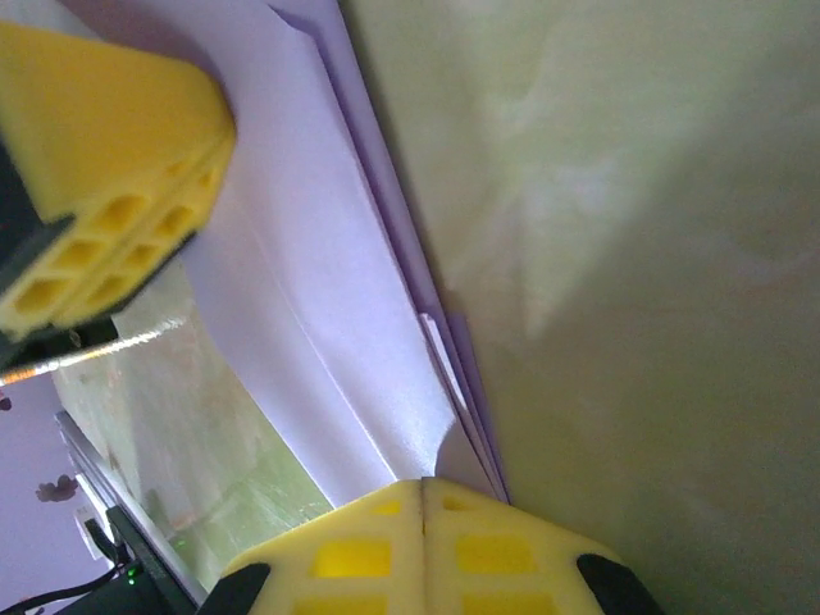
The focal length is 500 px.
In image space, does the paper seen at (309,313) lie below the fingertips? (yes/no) No.
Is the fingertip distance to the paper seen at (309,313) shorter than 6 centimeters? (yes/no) Yes.
